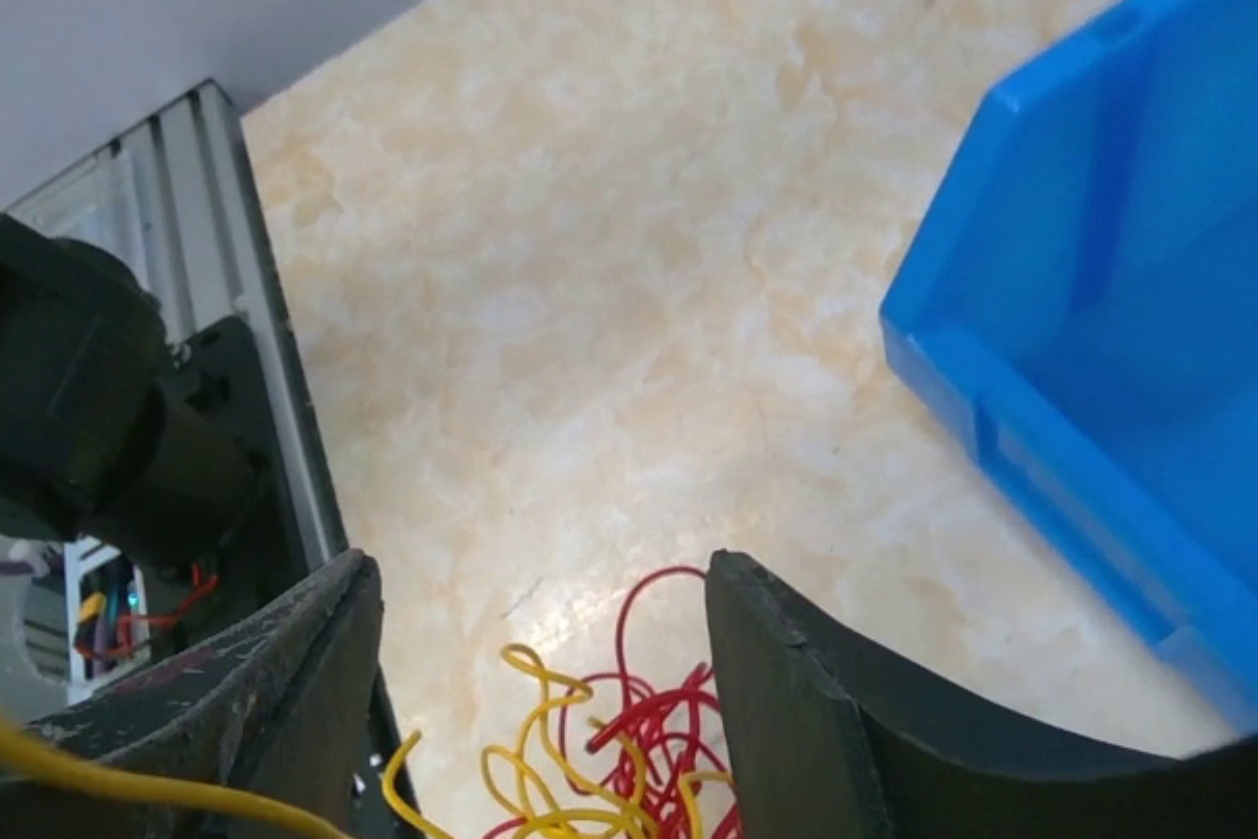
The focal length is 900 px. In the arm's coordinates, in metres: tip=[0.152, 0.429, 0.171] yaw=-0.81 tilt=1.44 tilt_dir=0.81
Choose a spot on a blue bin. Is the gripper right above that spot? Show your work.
Blue bin: at (1167, 308)
Going straight down, the gripper lands at: (723, 762)
Error right in the picture: about 0.155 m
Error up in the picture: about 0.122 m
Picture right, in the arm's axes = (cos(yaw), sin(yaw)) = (cos(-0.81), sin(-0.81)) = (0.689, -0.724)
Picture up, in the arm's axes = (-sin(yaw), cos(yaw)) = (0.724, 0.689)
Move = error right * picture right + error up * picture up = 0.155 * (0.689, -0.724) + 0.122 * (0.724, 0.689) = (0.195, -0.028) m
New position = tip + move = (0.152, 0.429) + (0.195, -0.028) = (0.347, 0.401) m
Length of the move = sqrt(0.195^2 + (-0.028)^2) = 0.197 m
Lined up (within 0.02 m)? 0.197 >= 0.02, so no
